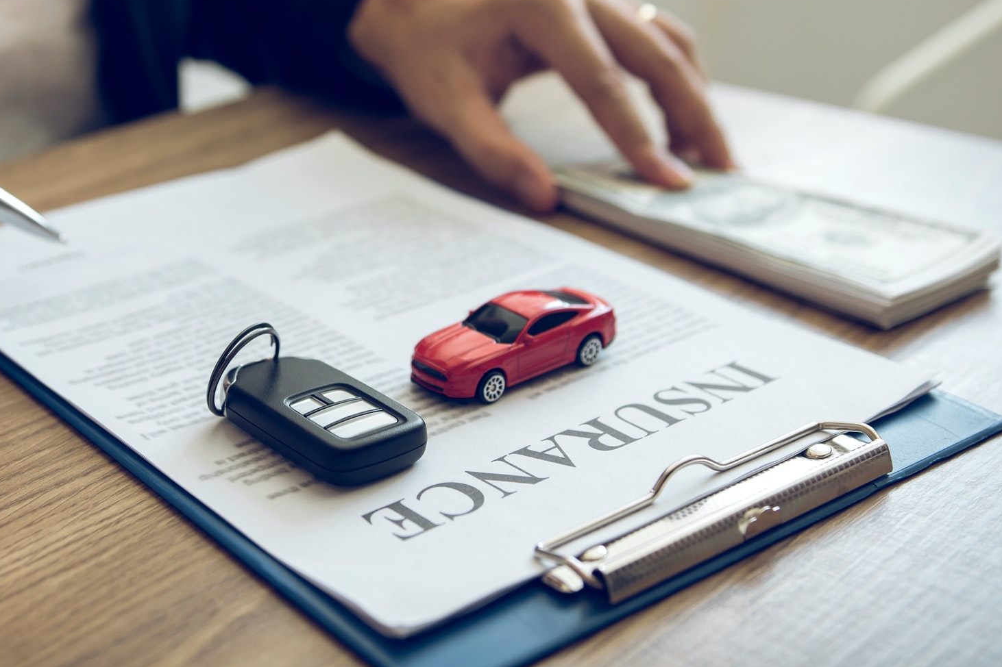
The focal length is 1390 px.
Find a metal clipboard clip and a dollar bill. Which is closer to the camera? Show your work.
Metal clipboard clip: pixel (718, 512), depth ≈ 36.3 cm
Dollar bill: pixel (796, 237), depth ≈ 51.6 cm
Comparison: 36.3 < 51.6
Closer: metal clipboard clip
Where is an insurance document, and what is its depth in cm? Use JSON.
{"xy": [371, 319], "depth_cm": 47.1}
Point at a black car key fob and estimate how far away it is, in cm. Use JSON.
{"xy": [315, 413], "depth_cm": 39.2}
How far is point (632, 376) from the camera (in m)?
0.43
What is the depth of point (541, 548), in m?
0.35
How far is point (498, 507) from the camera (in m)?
0.37
